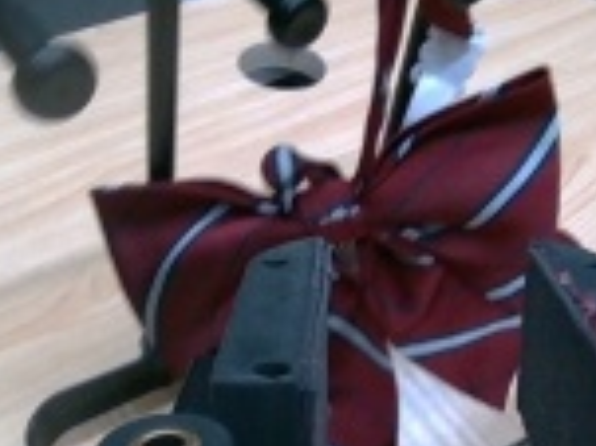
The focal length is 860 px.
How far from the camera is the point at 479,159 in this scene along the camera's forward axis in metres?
0.23

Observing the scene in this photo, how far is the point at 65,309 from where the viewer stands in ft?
1.13

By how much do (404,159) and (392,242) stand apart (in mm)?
23

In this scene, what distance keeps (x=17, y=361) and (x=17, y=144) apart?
0.13 m

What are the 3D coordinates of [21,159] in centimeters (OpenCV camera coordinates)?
(-12.8, -2.9, 40.8)

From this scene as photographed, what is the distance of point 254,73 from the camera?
482 millimetres

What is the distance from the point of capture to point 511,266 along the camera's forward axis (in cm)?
25.5

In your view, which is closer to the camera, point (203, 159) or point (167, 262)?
point (167, 262)

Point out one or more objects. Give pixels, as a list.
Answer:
- striped maroon bow tie [376, 254]

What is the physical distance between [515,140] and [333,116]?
23.9 cm

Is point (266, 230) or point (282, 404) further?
point (266, 230)

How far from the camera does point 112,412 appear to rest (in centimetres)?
29.8

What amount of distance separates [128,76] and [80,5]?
1396 millimetres

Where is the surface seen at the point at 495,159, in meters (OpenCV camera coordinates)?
(0.052, -0.016, 0.225)

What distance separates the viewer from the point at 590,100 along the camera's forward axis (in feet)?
1.63

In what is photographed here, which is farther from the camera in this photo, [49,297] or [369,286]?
[49,297]

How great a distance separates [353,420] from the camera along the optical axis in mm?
266

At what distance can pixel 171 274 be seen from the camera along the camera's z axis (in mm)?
239
